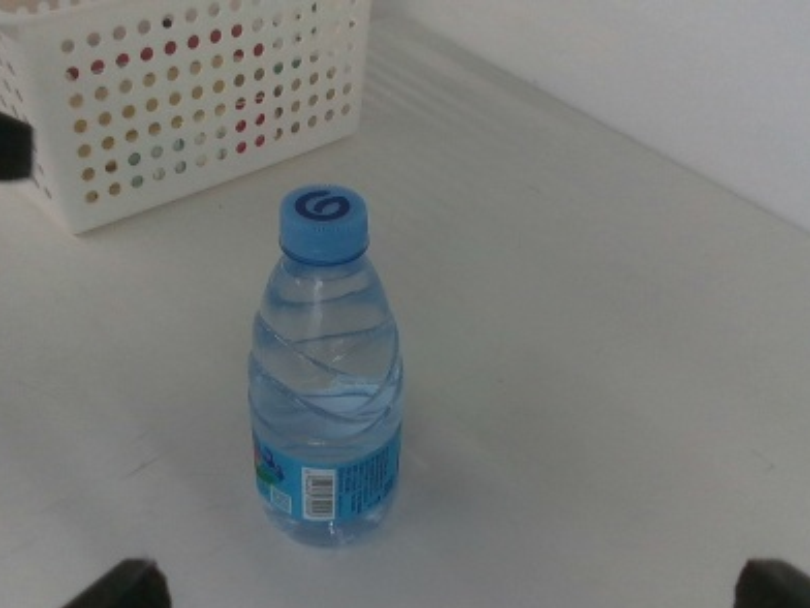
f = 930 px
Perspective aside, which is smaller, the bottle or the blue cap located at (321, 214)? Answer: blue cap
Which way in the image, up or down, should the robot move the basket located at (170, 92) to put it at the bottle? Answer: down
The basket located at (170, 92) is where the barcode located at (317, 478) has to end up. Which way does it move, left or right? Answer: left
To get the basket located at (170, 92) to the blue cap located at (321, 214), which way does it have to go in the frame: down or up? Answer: down
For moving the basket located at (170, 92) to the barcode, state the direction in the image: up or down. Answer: down
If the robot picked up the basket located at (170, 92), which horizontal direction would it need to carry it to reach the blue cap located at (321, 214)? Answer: right
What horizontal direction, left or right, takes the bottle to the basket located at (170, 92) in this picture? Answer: left
